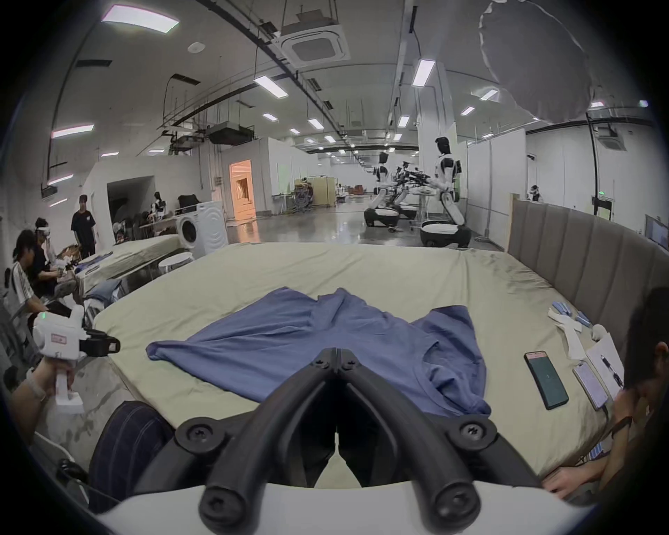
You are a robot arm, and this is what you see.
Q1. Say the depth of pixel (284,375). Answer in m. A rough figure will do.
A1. 0.33 m

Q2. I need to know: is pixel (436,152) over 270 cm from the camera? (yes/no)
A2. yes

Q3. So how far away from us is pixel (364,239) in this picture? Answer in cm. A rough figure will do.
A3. 328 cm

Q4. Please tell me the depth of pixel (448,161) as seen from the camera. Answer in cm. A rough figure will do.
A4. 199 cm

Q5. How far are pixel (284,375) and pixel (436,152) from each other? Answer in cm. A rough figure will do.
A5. 659 cm

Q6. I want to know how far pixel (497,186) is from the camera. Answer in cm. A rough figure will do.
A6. 229 cm

